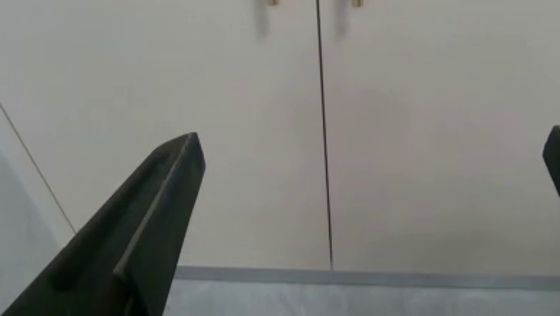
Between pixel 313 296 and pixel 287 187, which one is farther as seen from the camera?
pixel 313 296

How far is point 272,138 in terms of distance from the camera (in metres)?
0.560

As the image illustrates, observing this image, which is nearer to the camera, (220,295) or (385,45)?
(385,45)

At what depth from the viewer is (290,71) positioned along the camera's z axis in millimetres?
500

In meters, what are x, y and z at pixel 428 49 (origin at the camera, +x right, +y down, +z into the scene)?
(0.151, -0.111, 0.467)

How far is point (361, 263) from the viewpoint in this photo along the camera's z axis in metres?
0.695

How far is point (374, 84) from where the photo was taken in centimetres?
50.0

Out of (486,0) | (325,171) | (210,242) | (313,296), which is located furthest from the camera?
(313,296)

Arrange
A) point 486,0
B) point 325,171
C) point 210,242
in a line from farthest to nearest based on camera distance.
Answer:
1. point 210,242
2. point 325,171
3. point 486,0

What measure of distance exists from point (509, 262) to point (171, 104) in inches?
20.48

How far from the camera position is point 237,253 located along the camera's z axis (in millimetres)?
698

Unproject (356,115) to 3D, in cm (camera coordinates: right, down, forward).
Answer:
(8.7, -4.8, 52.8)

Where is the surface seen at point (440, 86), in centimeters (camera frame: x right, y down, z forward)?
(17.2, -7.7, 49.2)

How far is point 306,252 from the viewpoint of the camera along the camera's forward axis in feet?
2.250

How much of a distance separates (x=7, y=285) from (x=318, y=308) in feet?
1.433

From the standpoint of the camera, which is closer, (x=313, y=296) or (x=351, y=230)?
(x=351, y=230)

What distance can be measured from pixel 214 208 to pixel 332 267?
7.92 inches

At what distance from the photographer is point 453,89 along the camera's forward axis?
1.617 ft

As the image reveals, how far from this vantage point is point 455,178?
571mm

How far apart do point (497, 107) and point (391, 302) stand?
1.331 ft

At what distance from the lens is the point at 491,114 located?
0.507 m

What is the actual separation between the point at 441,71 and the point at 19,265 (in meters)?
0.591

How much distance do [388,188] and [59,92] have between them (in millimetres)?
395
